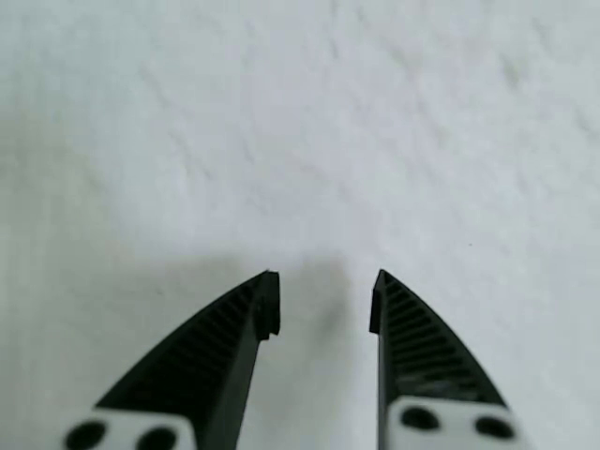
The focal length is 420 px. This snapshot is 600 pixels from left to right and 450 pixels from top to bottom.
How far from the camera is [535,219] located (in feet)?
0.466

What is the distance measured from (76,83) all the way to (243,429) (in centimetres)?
13.5

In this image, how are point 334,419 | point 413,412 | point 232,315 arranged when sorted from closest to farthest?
1. point 413,412
2. point 232,315
3. point 334,419

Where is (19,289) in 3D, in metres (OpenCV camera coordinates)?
(-0.097, 0.022, 0.147)

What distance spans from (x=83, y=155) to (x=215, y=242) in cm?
5.7

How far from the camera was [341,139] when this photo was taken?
0.486 ft

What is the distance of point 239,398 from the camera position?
0.323 ft

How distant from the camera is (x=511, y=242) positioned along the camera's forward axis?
0.141 metres

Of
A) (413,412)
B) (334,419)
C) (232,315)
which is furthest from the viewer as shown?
(334,419)

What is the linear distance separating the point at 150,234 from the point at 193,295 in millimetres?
26

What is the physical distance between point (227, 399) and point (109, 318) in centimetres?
7.6

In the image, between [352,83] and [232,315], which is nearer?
[232,315]

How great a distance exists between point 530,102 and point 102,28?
15.6cm

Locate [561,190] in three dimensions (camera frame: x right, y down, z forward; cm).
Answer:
(8.8, -1.1, 14.3)

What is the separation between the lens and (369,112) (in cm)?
14.9

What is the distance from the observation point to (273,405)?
13.8cm

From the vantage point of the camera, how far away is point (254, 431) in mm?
138

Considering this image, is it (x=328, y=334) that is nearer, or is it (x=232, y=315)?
(x=232, y=315)

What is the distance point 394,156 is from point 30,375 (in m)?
0.144

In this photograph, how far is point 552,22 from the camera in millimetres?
150

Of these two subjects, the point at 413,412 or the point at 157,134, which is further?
the point at 157,134

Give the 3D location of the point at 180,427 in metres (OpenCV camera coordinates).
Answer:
(-0.020, 0.034, 0.072)

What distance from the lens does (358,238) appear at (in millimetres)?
144
